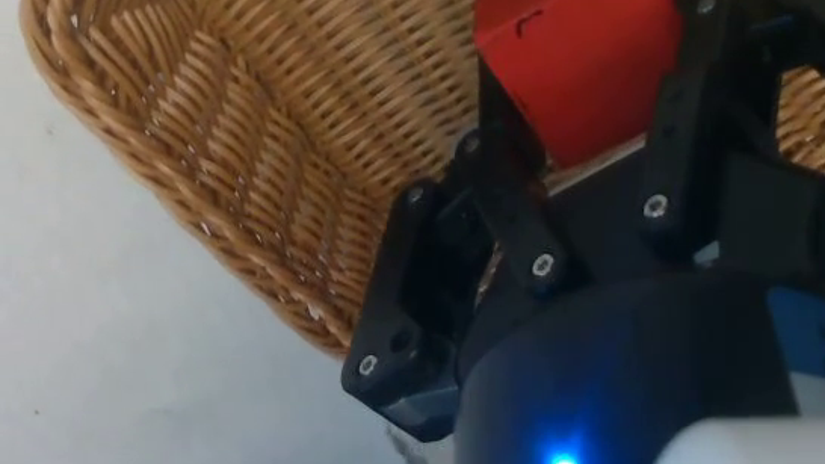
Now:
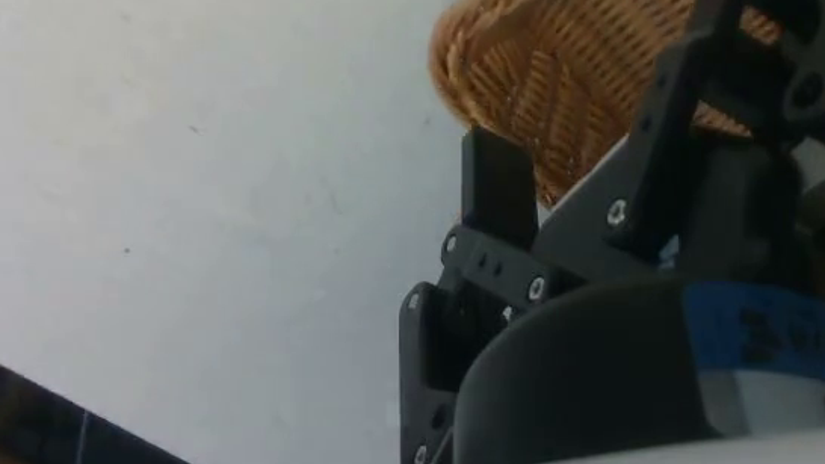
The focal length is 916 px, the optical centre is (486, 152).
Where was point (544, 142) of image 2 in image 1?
[201, 151]
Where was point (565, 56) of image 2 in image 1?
[239, 43]
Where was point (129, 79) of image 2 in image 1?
out of view
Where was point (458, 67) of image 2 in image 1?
[66, 28]
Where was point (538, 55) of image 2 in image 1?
[201, 37]
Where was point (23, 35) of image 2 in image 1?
out of view
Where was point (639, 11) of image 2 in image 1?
out of view
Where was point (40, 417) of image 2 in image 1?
out of view
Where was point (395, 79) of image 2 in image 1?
[0, 67]
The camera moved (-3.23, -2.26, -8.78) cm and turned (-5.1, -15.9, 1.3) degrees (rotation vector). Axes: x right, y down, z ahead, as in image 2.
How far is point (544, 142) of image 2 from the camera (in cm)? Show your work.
Same point in image 1: (201, 151)
Lens distortion: small
With the camera's turn undone = (201, 151) rotated by (5.1, 15.9, -1.3) degrees = (463, 74)
Disparity in x = 463 − 544 = -81 px
Pixels from centre = 463 − 486 = -23 px
Depth = (focal length × move right − pixels from centre × move ahead) ÷ disparity = (916 × (-3.23) − (-23) × (-8.78)) ÷ (-81) = (-2958.68 − 201.94) ÷ (-81) = -3160.62 ÷ (-81) = 39.0 cm
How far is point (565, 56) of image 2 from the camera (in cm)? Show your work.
Same point in image 1: (239, 43)
Lens distortion: small
With the camera's turn undone = (239, 43) rotated by (5.1, 15.9, -1.3) degrees = (494, -33)
Disparity in y = -33 − 56 = -89 px
Pixels from centre = -33 − 152 = -185 px
Depth = (focal length × move down − pixels from centre × move ahead) ÷ disparity = (916 × (-2.26) − (-185) × (-8.78)) ÷ (-89) = (-2070.16 − 1624.3) ÷ (-89) = -3694.46 ÷ (-89) = 41.5 cm
